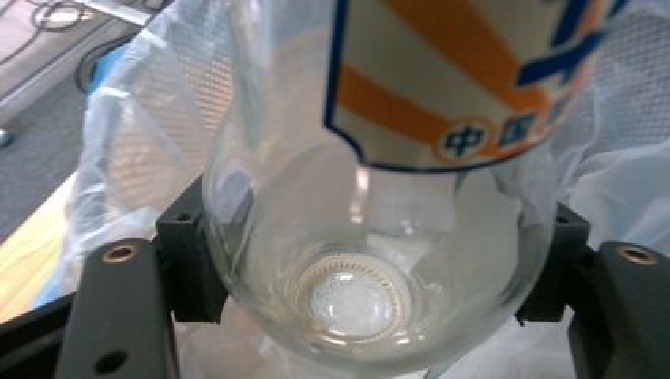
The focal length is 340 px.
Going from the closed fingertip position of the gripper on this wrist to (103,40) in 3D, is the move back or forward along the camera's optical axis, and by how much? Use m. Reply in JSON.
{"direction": "forward", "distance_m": 1.439}

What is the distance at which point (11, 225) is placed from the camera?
43.19 inches

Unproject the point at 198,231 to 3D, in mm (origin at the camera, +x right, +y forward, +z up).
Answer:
(-31, 78, -9)

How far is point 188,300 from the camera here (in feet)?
0.273

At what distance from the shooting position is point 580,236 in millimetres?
76

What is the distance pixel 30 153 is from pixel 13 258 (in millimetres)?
1181

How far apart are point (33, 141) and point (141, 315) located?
1643mm

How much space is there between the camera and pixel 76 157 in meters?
1.230

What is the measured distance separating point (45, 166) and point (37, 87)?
440 millimetres

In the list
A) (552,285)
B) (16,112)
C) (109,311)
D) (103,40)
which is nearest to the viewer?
(109,311)

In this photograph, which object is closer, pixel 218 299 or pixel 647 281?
pixel 647 281

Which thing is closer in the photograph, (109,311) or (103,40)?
(109,311)

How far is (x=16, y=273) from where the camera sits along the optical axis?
35.8 cm

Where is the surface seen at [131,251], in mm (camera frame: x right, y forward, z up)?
(-43, 72, -13)

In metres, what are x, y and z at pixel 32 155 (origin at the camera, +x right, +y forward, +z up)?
(-1.100, 1.236, 0.125)

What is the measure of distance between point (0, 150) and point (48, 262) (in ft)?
4.249

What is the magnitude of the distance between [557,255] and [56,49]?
204.8 cm

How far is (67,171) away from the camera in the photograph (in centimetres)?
119.9

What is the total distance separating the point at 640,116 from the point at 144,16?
1.972m

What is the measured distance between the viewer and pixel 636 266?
0.065 m

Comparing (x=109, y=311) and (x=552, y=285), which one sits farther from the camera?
(x=552, y=285)

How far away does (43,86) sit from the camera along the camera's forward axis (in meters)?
1.414

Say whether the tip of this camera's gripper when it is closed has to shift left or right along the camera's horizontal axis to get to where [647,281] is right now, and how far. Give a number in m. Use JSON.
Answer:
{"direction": "right", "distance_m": 0.047}

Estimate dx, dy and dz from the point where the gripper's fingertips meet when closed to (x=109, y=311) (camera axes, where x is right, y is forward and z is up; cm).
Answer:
(-4.8, -5.4, -1.9)

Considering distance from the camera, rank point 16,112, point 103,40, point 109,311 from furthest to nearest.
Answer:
point 103,40, point 16,112, point 109,311

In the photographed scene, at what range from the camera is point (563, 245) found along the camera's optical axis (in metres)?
0.077

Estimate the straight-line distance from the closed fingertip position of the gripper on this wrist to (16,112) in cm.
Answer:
178.8
